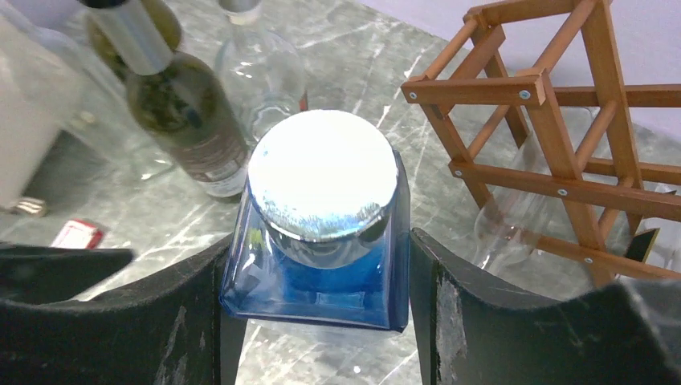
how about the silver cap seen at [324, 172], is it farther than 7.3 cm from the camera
yep
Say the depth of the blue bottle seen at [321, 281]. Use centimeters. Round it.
10 cm
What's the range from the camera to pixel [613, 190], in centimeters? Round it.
27 cm
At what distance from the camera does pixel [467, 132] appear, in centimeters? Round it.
49 cm
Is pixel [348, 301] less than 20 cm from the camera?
yep
